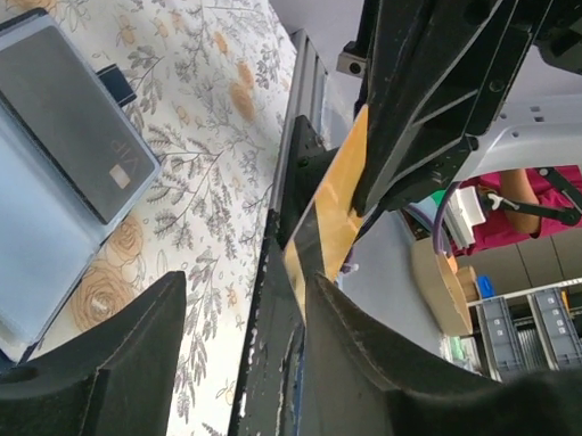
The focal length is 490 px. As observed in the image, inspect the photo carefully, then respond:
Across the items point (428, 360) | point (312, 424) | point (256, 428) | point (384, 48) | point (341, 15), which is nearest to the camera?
point (428, 360)

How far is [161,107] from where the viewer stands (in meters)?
0.32

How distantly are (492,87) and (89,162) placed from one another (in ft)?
0.60

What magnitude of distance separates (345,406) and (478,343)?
4.47m

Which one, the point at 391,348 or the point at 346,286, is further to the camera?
the point at 346,286

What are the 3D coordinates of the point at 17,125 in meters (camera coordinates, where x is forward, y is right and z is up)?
(0.194, -0.114, 0.038)

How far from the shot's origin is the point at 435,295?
2.641ft

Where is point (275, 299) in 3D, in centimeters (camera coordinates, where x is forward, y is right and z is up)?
(37.1, -1.3, -6.2)

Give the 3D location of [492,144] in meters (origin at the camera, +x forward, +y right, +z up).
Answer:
(0.410, 0.163, 0.060)

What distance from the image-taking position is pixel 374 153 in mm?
180

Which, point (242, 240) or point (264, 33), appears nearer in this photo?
point (242, 240)

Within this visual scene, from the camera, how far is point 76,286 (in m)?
0.21

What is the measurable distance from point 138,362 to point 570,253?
4.94 meters

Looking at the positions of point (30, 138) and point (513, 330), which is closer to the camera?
point (30, 138)

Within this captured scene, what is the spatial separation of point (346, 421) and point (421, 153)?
14.6 centimetres

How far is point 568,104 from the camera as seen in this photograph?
16.98 inches

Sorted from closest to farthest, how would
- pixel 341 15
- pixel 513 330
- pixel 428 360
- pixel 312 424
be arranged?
pixel 428 360, pixel 312 424, pixel 341 15, pixel 513 330

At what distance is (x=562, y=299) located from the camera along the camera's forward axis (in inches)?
159.03

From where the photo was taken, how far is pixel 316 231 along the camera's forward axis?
0.16 m

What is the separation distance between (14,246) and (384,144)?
0.465 ft

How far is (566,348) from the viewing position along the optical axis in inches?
148.48

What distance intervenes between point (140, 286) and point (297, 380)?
16.4 centimetres

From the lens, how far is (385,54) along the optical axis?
18.2 cm
